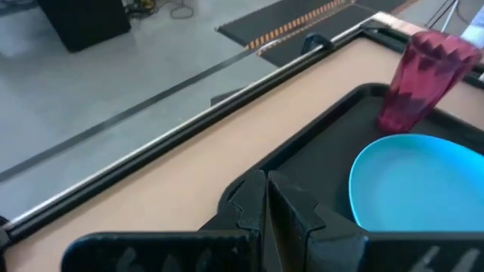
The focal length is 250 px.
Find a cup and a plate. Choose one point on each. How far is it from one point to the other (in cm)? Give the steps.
Cup: at (449, 51), depth: about 34.6 cm
Plate: at (417, 174), depth: about 38.8 cm
Offset in the image plane: about 18.2 cm
Depth offset = 38.8 - 34.6 = 4.2 cm
Total distance = sqrt(offset in the image plane^2 + depth offset^2) = sqrt(18.2^2 + 4.2^2) = 18.7 cm
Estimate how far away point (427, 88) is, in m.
0.37
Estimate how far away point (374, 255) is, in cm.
3.6
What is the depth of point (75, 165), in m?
1.45
